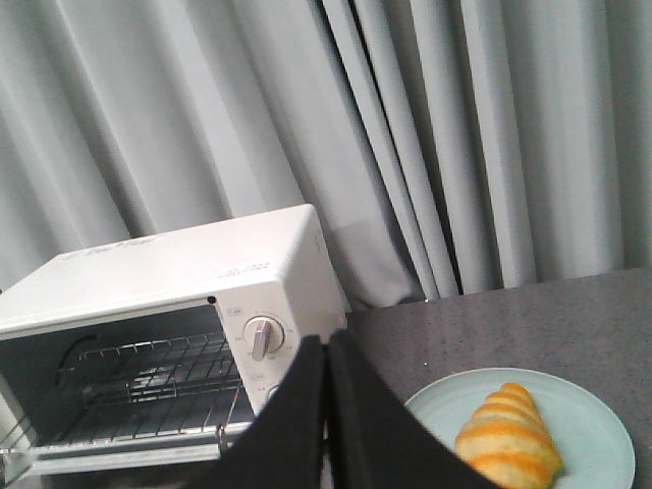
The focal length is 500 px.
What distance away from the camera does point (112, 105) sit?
27.56 inches

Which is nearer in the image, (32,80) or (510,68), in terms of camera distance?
(510,68)

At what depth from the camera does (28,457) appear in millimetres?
549

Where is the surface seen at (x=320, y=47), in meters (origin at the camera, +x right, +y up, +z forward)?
(-0.012, 0.239, 0.641)

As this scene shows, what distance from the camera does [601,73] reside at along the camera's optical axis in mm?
601

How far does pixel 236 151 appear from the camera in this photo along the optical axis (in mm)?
701

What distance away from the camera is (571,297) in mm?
651

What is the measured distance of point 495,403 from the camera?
0.45 m

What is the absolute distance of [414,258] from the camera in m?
0.73

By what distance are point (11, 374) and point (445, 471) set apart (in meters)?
0.62

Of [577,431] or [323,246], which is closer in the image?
[577,431]

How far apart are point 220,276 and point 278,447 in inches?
16.02

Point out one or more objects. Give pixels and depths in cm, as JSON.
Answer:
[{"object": "pale green plate", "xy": [591, 427], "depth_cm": 44.0}, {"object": "bread", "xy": [507, 435], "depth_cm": 40.5}]

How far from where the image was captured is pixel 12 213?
790 millimetres

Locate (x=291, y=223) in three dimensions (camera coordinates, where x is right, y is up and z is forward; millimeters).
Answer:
(-43, 11, 559)

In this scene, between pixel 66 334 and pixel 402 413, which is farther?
pixel 66 334

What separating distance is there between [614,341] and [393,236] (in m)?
0.31

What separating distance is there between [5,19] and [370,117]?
506mm
